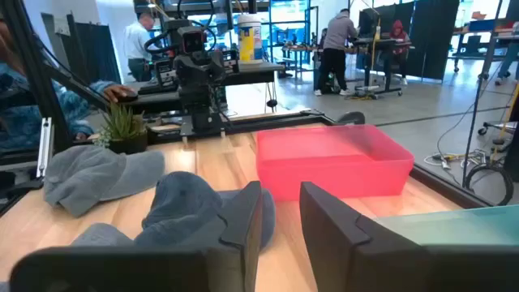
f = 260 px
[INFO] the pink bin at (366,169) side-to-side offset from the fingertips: right: 16 centimetres
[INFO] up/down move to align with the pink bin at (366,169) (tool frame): down: 12 centimetres
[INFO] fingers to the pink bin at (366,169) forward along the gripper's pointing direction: 28 centimetres
